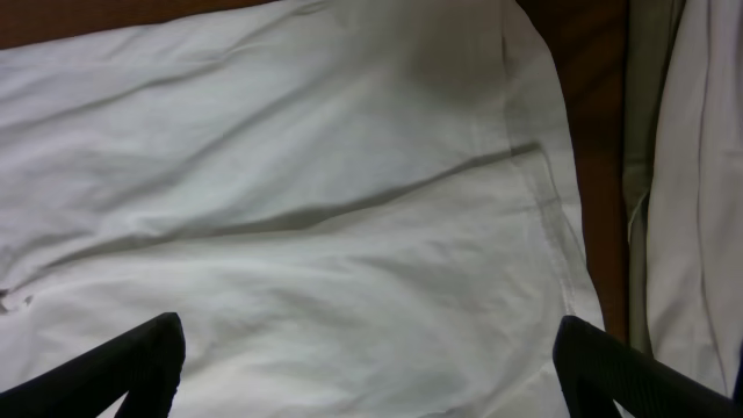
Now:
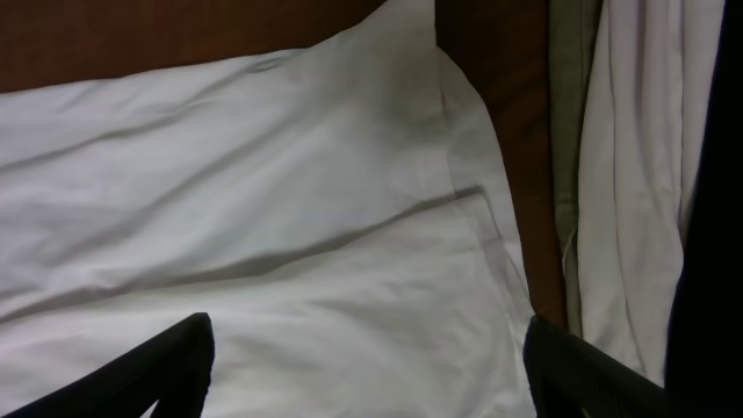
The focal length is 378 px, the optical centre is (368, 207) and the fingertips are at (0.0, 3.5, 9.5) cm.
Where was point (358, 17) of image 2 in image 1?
out of view
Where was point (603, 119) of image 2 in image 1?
[692, 68]
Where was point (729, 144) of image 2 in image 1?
out of view
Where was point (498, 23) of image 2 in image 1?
out of view
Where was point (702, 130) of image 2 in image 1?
out of view
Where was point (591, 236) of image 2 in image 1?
[665, 200]
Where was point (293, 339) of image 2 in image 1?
[333, 295]
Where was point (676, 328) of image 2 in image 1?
out of view
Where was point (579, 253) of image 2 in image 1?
[650, 219]
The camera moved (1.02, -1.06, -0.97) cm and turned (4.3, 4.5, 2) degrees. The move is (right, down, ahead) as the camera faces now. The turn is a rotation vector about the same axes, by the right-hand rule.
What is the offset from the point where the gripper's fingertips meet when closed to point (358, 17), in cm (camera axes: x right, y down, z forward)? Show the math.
Match in image 1: out of view, so can't triangulate
Depth ≈ 24.3 cm
Right of the camera = (x − centre x) × depth / focal length = (358 − 368) × 24.3 / 378 = -0.6 cm
Down from the camera = (y − centre y) × depth / focal length = (17 − 207) × 24.3 / 378 = -12.2 cm
Offset = (right, down, depth) − fingertips = (-0.6, -12.2, 24.3) − (0.0, 3.5, 9.5) = (-0.6, -15.7, 14.8) cm
Would the fingertips close on that exact spot? no
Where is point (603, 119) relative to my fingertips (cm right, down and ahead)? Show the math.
Match in image 1: (692, 68)
Lens distortion: small
Corrected for the turn = (692, 68) rotated by (-4.3, -4.5, -2) degrees = (633, 97)
Shift in x = 633 − 603 = 30 px
Pixels from centre = 633 − 368 = 265 px
Depth = (focal length × move right − pixels from centre × move ahead) / shift = (378 × 1.02 − 265 × (-0.97)) / 30 = (385.56 − (-257.05)) / 30 = 642.61 / 30 = 21.4 cm
Right of the camera ≈ 13.5 cm
Down from the camera ≈ -5.1 cm
Offset = (right, down, depth) − fingertips = (13.5, -5.1, 21.4) − (0.0, 3.5, 9.5) = (13.5, -8.6, 11.9) cm
Would the fingertips close on that exact spot? no
